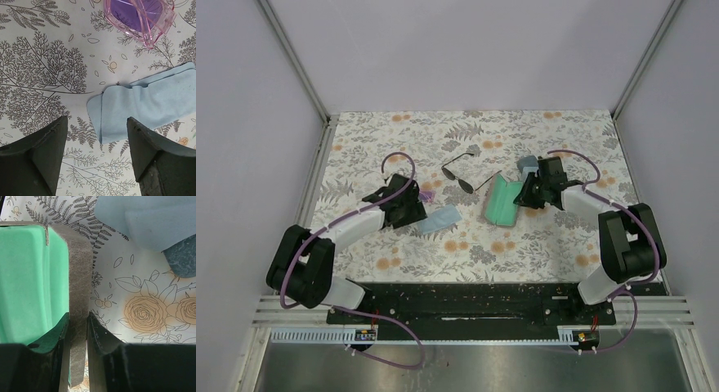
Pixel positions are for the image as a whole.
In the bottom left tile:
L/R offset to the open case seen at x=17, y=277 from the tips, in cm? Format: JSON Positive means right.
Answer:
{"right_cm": -5.8}
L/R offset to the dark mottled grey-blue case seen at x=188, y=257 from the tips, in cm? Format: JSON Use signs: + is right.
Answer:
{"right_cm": 6.7}
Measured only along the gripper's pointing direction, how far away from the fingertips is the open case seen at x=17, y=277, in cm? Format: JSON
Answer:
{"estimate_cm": 3.1}
